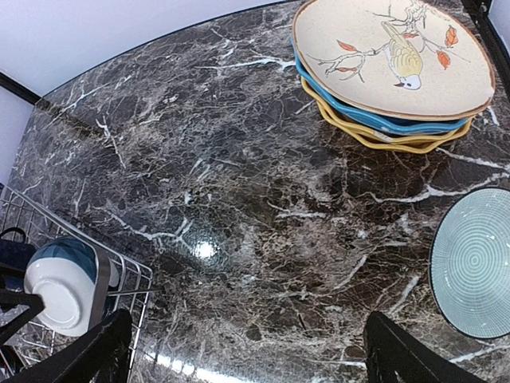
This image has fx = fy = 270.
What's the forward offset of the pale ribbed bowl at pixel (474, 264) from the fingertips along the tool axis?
Looks like 6.7 centimeters.
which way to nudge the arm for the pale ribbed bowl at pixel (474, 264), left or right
My answer: right.
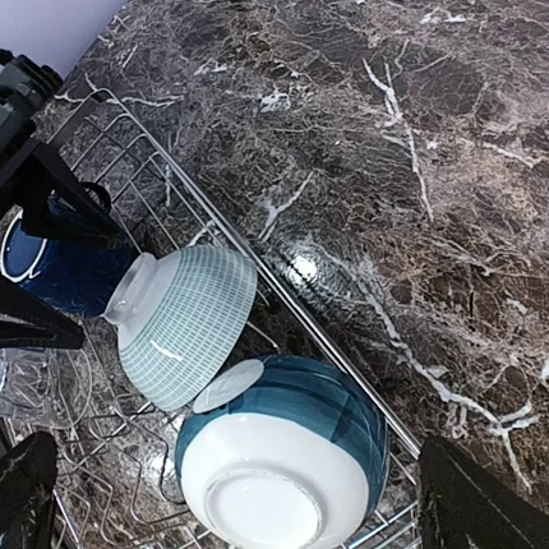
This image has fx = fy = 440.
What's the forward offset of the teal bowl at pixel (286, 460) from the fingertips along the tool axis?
Looks like 5.1 centimeters.
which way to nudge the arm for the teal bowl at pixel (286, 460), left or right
My answer: right.
